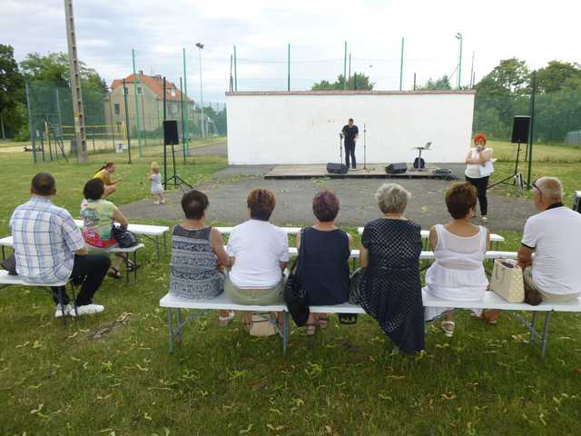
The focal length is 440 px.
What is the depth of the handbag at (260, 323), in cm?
362.9
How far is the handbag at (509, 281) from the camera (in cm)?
314.6
